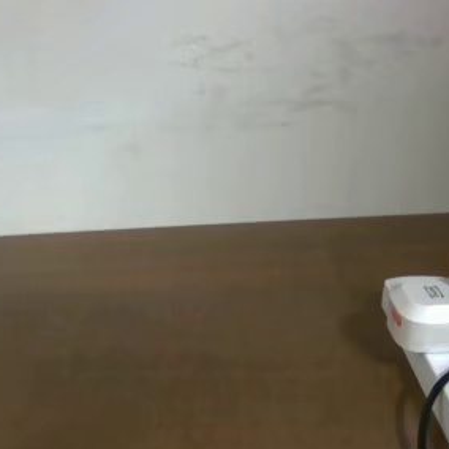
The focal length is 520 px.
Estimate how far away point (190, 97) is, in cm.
55.9
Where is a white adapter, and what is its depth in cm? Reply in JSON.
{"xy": [445, 318], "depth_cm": 32.8}
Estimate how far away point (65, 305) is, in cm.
49.2
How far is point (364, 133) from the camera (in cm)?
56.2
